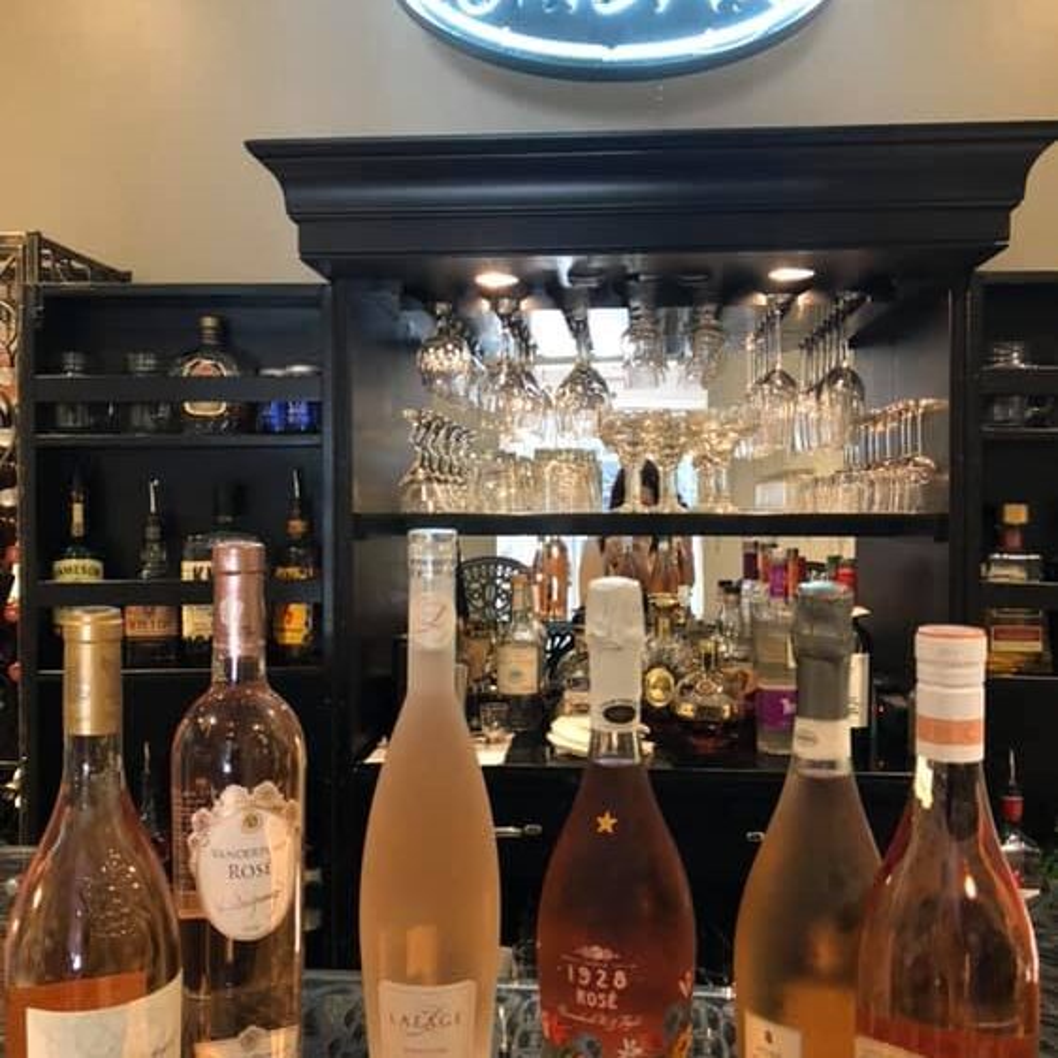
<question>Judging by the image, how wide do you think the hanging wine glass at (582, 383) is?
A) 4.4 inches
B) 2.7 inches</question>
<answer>B)</answer>
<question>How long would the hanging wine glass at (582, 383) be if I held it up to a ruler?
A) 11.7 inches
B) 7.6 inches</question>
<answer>B)</answer>
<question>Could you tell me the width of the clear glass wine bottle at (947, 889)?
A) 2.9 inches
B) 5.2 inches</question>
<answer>A)</answer>
